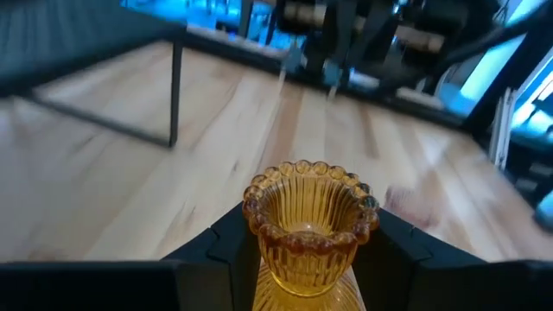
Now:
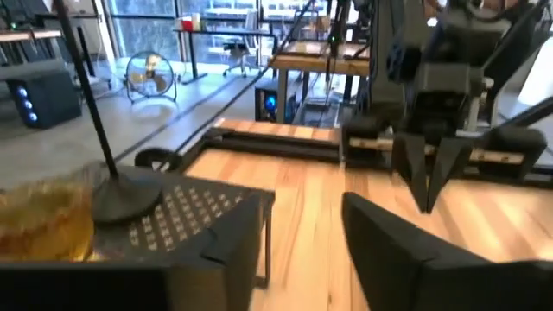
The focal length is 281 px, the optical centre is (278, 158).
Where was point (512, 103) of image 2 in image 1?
[454, 92]
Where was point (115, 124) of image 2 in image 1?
hidden
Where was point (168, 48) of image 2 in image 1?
out of view
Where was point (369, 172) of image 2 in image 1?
[307, 88]
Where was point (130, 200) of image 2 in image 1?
out of view
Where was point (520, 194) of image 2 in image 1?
[435, 132]
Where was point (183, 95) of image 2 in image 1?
hidden
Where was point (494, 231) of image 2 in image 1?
[404, 150]
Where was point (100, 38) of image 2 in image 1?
out of view
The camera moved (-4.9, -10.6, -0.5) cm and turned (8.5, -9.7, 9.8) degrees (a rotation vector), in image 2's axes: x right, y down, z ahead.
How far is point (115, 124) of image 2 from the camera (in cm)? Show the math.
In image 1: hidden, so can't triangulate
Depth ≈ 315.3 cm
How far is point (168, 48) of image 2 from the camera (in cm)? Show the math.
In image 1: out of view, so can't triangulate
Depth ≈ 500.0 cm
